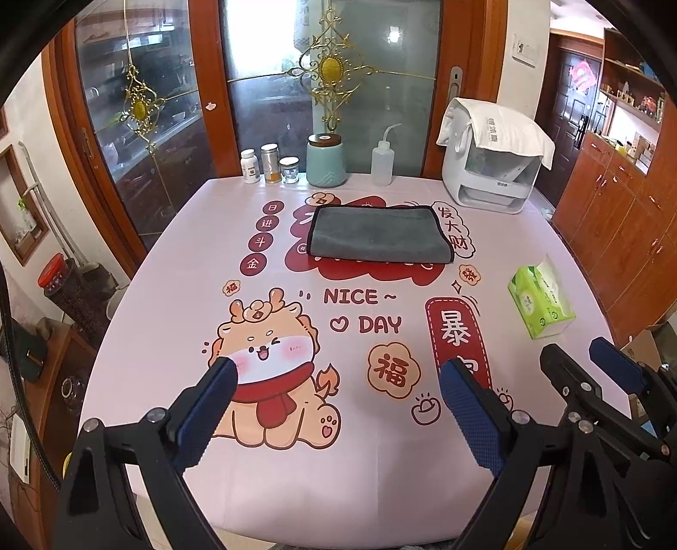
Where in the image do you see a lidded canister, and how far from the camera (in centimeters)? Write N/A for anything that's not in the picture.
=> (325,159), 64.6 centimeters
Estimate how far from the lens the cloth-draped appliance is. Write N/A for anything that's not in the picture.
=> 57.7 centimeters.
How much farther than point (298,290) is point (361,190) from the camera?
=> 23.7 centimeters.
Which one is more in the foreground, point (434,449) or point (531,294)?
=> Point (434,449).
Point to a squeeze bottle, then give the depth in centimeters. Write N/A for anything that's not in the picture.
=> (383,162), 67.2 centimeters
